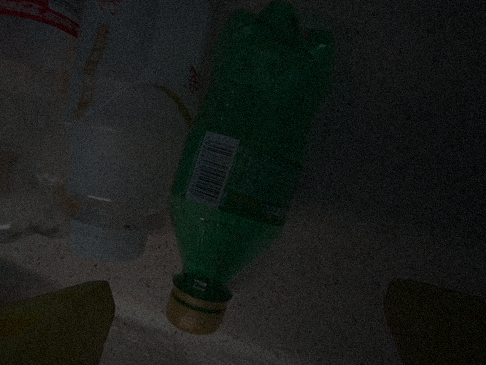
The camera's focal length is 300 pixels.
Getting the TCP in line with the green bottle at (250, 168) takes 0.1cm right and 2.3cm up.
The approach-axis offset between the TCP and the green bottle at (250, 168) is 4.9cm.
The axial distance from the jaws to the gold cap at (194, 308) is 3.4cm.
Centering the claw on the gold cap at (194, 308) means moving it 2.6cm left and 4.5cm down.
